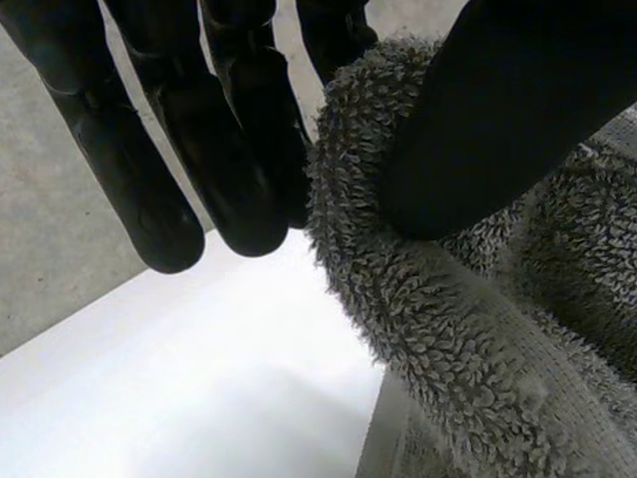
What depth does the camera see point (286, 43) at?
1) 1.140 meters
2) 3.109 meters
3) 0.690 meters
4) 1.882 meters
3)
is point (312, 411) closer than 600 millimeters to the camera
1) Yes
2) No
1)
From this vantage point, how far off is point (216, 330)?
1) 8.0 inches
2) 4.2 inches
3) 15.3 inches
3)
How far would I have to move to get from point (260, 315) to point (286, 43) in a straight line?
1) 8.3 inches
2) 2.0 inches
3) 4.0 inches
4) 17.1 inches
4)
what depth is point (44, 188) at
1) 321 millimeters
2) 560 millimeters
2)
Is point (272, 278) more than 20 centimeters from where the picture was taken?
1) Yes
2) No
1)
